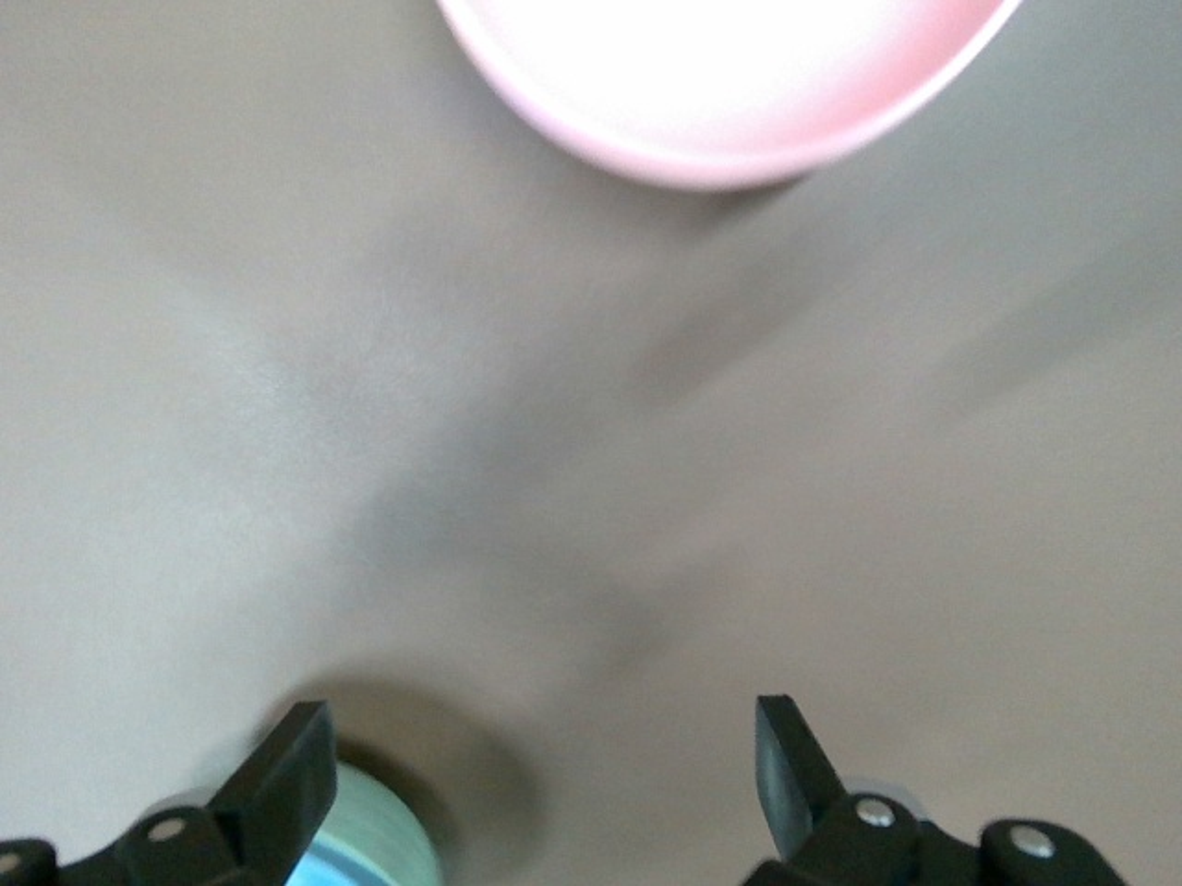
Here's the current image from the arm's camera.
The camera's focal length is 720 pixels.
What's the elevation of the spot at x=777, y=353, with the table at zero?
Its height is 0.0 centimetres.
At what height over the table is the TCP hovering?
I'd estimate 10.6 centimetres.
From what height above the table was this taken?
The camera is at 23.3 centimetres.
